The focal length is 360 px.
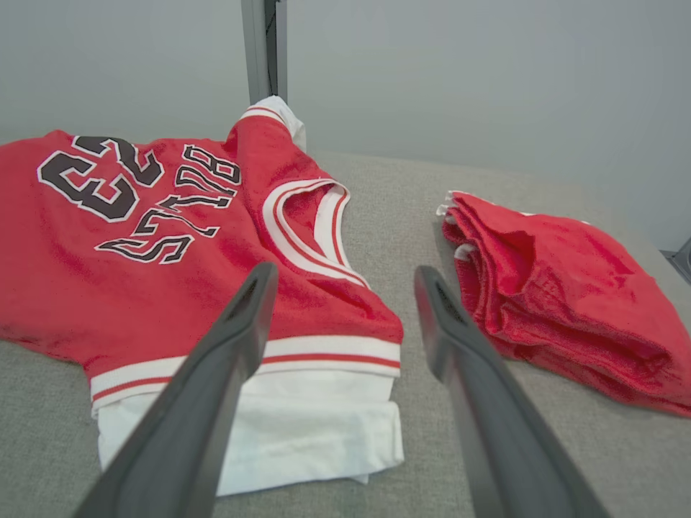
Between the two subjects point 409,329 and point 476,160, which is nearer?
point 409,329

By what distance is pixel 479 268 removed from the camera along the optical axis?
244 mm

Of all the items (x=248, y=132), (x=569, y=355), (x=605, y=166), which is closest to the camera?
(x=569, y=355)

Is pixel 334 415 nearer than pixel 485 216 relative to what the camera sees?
Yes

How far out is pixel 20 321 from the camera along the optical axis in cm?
19.1

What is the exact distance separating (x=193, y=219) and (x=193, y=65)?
497 millimetres

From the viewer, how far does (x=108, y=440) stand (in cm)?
15.9

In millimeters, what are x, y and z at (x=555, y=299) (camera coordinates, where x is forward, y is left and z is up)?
(186, -111, -21)

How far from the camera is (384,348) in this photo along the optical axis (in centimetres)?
19.3

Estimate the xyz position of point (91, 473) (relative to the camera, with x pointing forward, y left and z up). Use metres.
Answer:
(0.157, 0.115, -0.097)

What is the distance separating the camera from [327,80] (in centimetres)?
63.2

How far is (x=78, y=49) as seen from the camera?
1.992 ft

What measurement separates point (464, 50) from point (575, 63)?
0.627ft

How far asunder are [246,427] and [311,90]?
0.61 metres

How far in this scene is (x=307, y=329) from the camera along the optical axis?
0.636ft

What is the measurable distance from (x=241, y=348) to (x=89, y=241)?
221 millimetres

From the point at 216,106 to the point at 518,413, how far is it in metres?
0.73

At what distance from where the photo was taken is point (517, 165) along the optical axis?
2.313 feet

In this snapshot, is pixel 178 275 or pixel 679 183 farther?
pixel 679 183

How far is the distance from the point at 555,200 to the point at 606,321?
0.792 ft

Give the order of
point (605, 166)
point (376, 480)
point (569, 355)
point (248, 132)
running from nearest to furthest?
point (376, 480) < point (569, 355) < point (248, 132) < point (605, 166)

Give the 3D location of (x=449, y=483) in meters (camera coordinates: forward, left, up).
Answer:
(0.168, -0.050, -0.107)

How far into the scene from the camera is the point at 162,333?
0.20 metres
